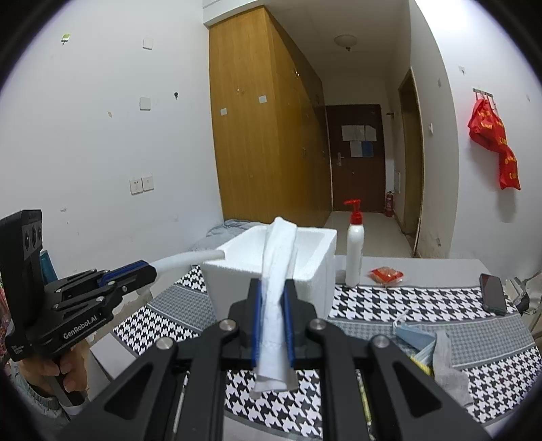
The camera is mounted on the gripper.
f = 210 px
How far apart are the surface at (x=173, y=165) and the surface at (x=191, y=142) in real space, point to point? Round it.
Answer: 0.3m
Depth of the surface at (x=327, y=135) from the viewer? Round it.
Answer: 3.5m
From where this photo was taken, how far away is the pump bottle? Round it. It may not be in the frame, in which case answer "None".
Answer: 0.4m
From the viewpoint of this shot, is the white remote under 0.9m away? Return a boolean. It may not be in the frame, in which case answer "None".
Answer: None
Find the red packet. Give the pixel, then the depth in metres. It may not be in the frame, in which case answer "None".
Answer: (x=386, y=274), 0.4m
